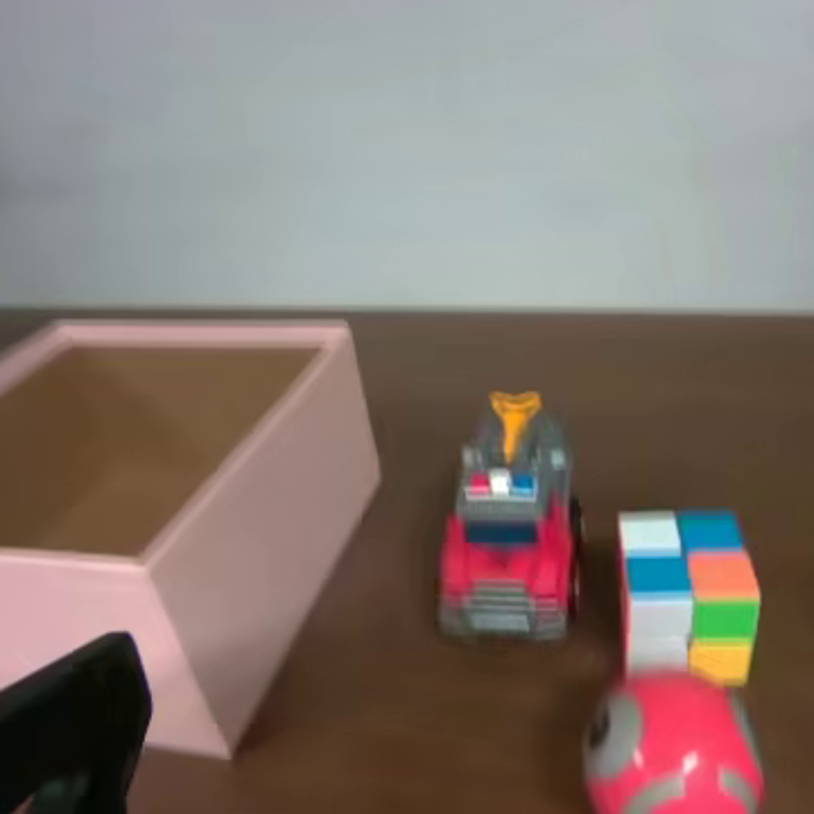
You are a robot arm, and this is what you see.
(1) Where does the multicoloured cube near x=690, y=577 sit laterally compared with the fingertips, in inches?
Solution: That's 2.9 in right.
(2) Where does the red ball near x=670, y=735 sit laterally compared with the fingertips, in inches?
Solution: That's 2.1 in right.
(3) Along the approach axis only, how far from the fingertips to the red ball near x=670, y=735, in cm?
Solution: 9.2 cm or so.
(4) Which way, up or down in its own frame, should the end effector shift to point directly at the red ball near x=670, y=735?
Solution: Go down.
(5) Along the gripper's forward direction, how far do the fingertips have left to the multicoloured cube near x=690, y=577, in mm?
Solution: 162 mm or so.
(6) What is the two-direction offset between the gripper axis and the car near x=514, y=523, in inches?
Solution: It's 0.2 in right and 4.1 in down in the gripper's frame.
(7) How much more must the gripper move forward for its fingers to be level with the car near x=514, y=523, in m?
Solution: Approx. 0.191 m.
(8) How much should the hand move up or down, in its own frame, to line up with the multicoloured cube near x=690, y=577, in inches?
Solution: The gripper should go 4.3 in down.
